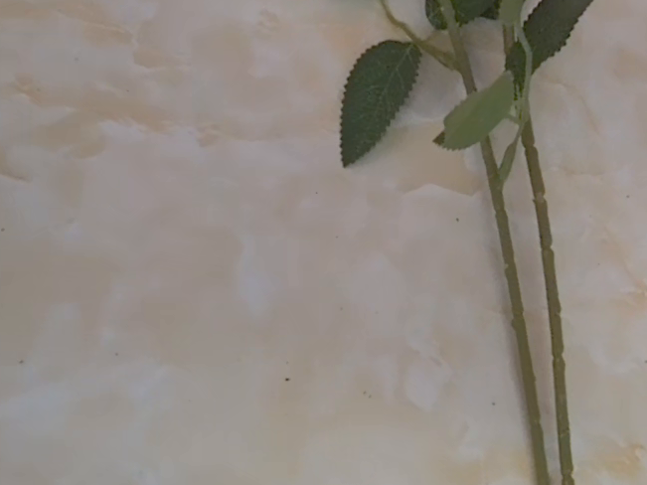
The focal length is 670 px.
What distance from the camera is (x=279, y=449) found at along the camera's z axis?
0.22m

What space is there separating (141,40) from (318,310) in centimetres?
11.6

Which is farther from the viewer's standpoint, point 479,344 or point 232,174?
point 232,174

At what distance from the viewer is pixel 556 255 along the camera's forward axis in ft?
0.78

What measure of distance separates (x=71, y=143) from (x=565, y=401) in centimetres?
18.8

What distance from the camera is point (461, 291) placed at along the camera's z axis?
0.23 meters

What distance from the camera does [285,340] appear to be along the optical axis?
0.23m

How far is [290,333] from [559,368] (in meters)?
0.09

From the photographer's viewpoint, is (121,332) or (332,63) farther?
(332,63)

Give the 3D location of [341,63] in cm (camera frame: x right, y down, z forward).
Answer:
(1.0, -6.4, 26.8)

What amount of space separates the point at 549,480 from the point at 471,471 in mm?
27

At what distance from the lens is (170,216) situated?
0.25 metres

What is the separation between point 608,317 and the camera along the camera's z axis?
228 millimetres

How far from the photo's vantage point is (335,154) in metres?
0.25

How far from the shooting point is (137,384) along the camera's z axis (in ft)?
0.75

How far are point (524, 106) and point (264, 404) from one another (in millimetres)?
138

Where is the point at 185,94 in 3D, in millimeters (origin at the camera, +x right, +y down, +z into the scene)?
(-46, -49, 264)

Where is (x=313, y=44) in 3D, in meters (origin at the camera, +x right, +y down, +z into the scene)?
(-0.001, -0.070, 0.271)

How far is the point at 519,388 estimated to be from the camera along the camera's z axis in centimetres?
22.1

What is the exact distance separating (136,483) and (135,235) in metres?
0.08
